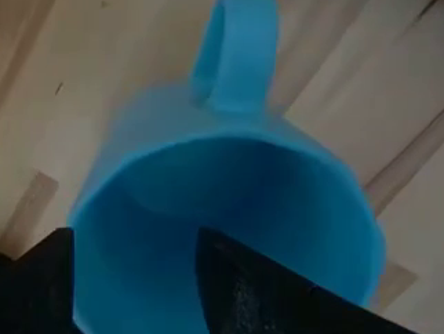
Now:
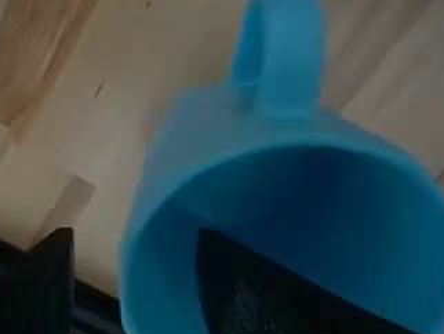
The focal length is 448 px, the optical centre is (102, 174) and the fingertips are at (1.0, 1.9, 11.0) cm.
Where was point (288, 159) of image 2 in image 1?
[226, 151]
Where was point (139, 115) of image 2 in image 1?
[99, 114]
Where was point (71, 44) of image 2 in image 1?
[30, 43]
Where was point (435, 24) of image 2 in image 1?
[367, 28]
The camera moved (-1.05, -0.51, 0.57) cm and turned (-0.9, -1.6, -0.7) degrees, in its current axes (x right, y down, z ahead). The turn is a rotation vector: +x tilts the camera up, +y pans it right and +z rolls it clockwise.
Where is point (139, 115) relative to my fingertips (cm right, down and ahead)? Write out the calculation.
In image 1: (99, 114)
Lens distortion: small
Without the rotation = (99, 114) rotated by (0.9, 1.6, 0.7) degrees = (112, 107)
Shift in x = 112 - 139 = -27 px
Pixels from centre = 112 - 102 = 10 px
Depth = (focal length * move right - pixels from centre * move ahead) / shift = (448 * (-1.05) - 10 * 0.57) / (-27) = (-470.4 - 5.7) / (-27) = -476.1 / (-27) = 17.6 cm
Right of the camera = (x - centre x) * depth / focal length = (139 - 102) * 17.6 / 448 = 1.5 cm
Down from the camera = (y - centre y) * depth / focal length = (115 - 174) * 17.6 / 448 = -2.3 cm
From the fingertips = (right, down, depth) - fingertips = (1.5, -2.3, 17.6) - (1.0, 1.9, 11.0) = (0.5, -4.2, 6.6) cm
Between the fingers? no
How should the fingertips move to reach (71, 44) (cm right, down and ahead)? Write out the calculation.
In image 1: (30, 43)
Lens distortion: small
Without the rotation = (30, 43) rotated by (0.9, 1.6, 0.7) degrees = (44, 35)
Shift in x = 44 - 71 = -27 px
Pixels from centre = 44 - 102 = -58 px
Depth = (focal length * move right - pixels from centre * move ahead) / shift = (448 * (-1.05) - (-58) * 0.57) / (-27) = (-470.4 - (-33.06)) / (-27) = -437.34 / (-27) = 16.2 cm
Right of the camera = (x - centre x) * depth / focal length = (71 - 102) * 16.2 / 448 = -1.1 cm
Down from the camera = (y - centre y) * depth / focal length = (44 - 174) * 16.2 / 448 = -4.7 cm
From the fingertips = (right, down, depth) - fingertips = (-1.1, -4.7, 16.2) - (1.0, 1.9, 11.0) = (-2.1, -6.6, 5.2) cm
Between the fingers? no
